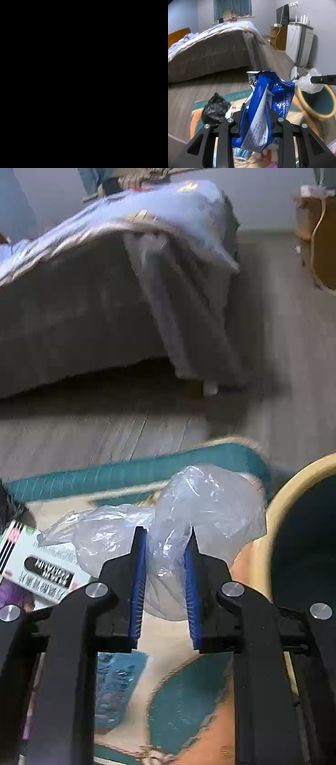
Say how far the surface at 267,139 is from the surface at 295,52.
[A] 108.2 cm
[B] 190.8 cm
A
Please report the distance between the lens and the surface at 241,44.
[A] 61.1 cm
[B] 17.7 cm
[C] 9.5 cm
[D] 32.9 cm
A
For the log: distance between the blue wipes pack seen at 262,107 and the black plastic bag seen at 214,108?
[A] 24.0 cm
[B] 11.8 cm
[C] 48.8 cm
A
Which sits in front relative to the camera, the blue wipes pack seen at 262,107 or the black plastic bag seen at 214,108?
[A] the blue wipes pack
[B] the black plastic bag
A
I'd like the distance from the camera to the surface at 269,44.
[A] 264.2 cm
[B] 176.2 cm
B
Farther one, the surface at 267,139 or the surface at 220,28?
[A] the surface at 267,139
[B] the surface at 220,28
B
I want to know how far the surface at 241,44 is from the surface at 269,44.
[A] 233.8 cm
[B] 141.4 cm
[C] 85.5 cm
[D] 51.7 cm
B
